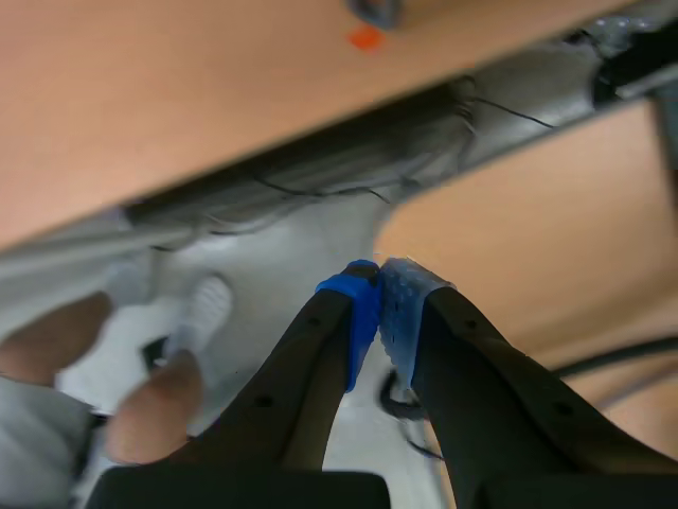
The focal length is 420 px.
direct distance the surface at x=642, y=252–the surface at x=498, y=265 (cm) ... 11.1
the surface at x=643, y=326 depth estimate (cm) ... 33.7
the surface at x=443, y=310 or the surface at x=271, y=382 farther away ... surface at x=443, y=310
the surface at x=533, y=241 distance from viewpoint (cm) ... 34.0
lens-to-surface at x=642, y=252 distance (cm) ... 32.9
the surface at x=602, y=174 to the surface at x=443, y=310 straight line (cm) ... 30.2
